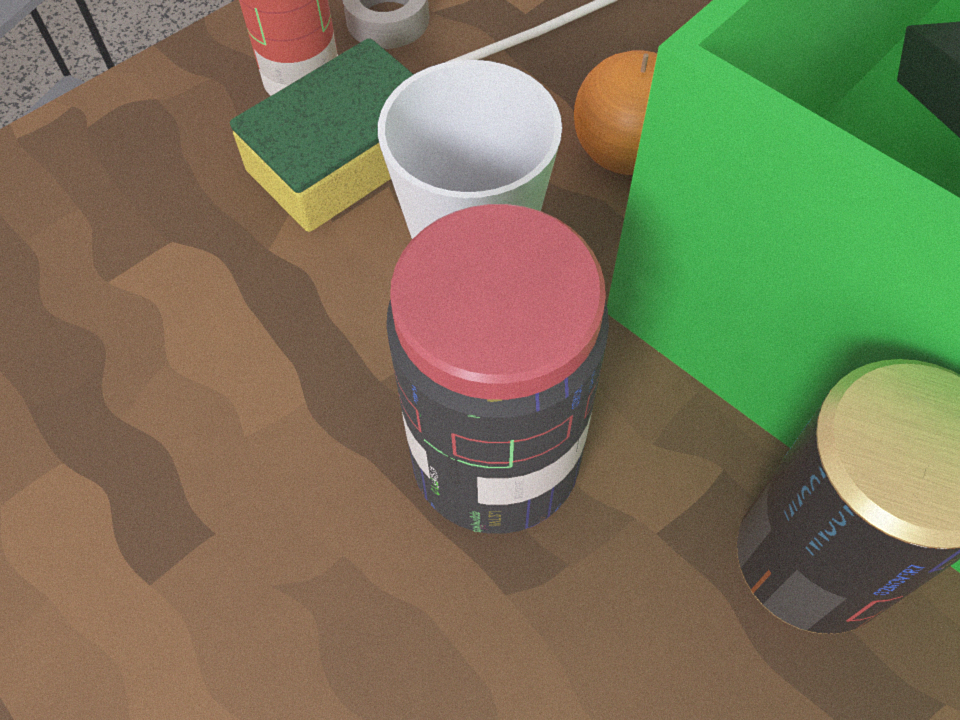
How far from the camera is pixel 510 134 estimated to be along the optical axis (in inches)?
17.40

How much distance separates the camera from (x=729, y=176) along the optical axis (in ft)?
1.10

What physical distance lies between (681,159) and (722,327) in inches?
3.42

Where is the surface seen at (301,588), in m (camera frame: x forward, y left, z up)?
(0.398, 0.077, -0.098)

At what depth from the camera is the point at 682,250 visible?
0.38 meters

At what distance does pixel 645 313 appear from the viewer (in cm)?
43.8

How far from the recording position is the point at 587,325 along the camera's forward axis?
29.5 centimetres

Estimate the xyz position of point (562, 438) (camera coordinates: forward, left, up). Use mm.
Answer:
(335, -30, -28)

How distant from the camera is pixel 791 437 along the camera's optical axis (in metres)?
0.42

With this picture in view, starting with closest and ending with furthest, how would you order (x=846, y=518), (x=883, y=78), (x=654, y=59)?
(x=846, y=518) < (x=654, y=59) < (x=883, y=78)

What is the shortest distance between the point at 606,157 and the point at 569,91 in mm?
80

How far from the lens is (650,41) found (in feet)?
1.83

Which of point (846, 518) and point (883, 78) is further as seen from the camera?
point (883, 78)

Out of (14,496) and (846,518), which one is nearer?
(846,518)

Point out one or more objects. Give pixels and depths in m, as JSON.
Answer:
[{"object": "cup", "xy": [468, 139], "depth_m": 0.452}, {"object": "sponge", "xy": [322, 134], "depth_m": 0.474}]

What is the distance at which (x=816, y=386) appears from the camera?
38.1 centimetres

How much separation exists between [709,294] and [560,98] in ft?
0.65

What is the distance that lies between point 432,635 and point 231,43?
0.38m
